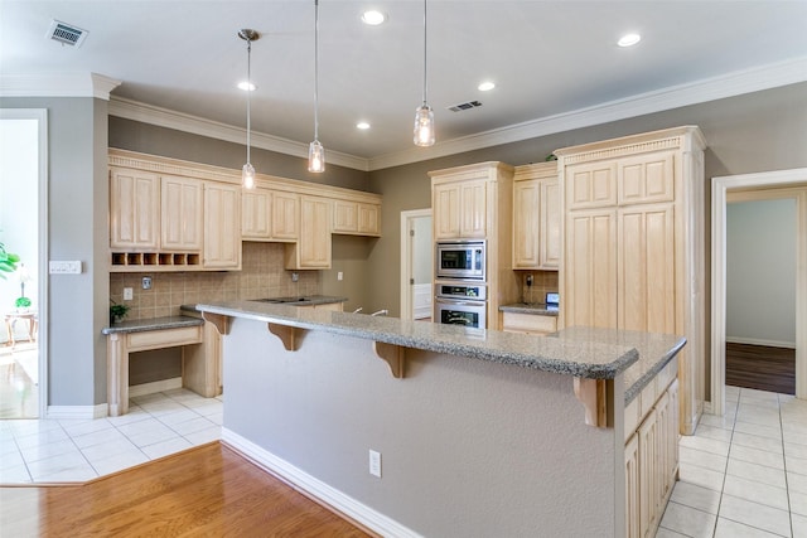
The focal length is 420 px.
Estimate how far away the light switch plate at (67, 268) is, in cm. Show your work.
Opposite edges: (48, 267), (82, 267)
Physical size: about 29.4 cm
Apparent size = 82 - 48 = 34 px
Depth = focal length * physical size / apparent size = 420 * 29.4 / 34 = 363.2 cm
